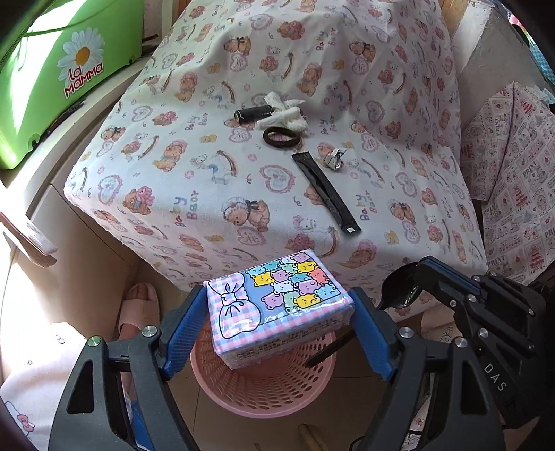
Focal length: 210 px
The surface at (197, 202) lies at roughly 0.166 m from the camera.
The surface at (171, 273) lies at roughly 0.356 m from the camera.
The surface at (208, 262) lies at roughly 0.285 m from the camera.
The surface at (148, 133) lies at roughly 0.201 m from the camera.
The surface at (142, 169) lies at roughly 0.174 m from the camera.
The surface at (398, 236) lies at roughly 0.189 m from the camera.
